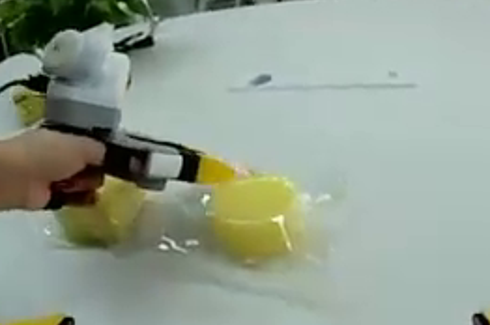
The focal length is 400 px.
A gripper closing on the round yellow silicone sample at <257, 219> needs an opening of about 7.0 cm.
